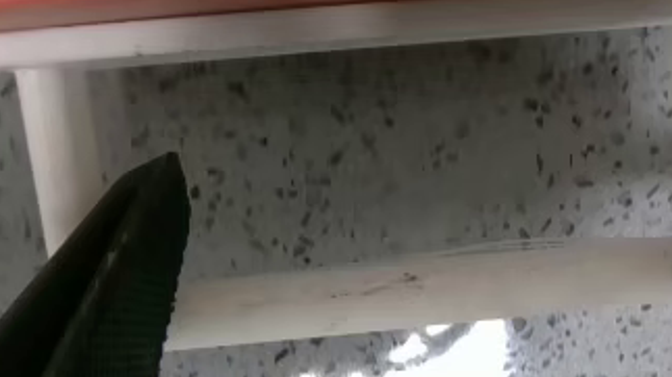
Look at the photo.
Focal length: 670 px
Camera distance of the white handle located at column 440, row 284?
~11.7 cm

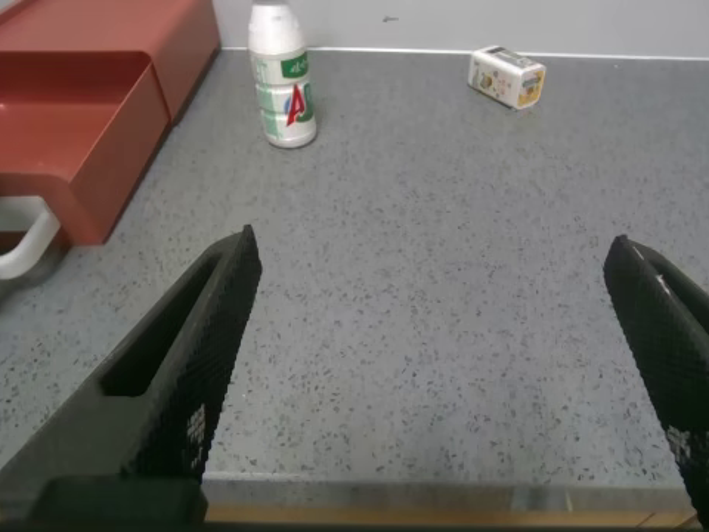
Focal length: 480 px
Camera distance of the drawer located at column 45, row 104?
~51.9 cm

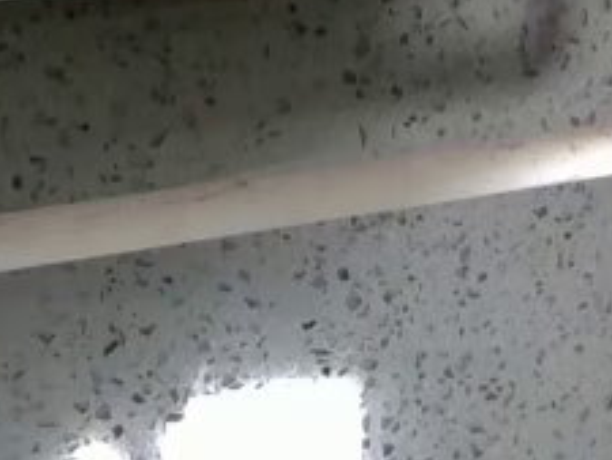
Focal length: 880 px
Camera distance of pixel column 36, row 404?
~19.8 cm

